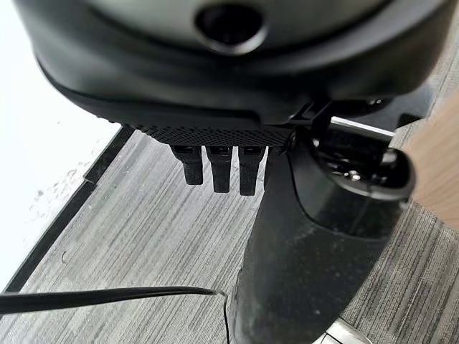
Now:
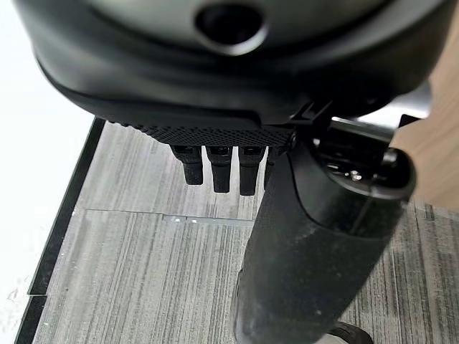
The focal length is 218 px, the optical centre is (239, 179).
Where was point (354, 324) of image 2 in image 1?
[352, 324]
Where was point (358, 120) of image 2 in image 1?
moved
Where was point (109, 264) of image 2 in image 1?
[156, 181]
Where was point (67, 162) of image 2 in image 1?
hidden
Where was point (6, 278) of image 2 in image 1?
[72, 157]
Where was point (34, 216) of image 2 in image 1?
hidden
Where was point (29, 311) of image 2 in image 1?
[80, 191]
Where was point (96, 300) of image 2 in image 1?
[136, 205]
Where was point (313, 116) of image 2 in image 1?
on the gripper
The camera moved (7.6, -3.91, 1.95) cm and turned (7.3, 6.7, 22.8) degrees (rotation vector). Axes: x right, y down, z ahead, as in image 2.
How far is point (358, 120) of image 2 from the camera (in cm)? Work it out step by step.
Match in image 1: it moved, so can't triangulate
Estimated depth ≈ 6.8 cm
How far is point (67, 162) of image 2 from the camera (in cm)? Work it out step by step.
Match in image 1: hidden, so can't triangulate
Estimated depth ≈ 74.1 cm
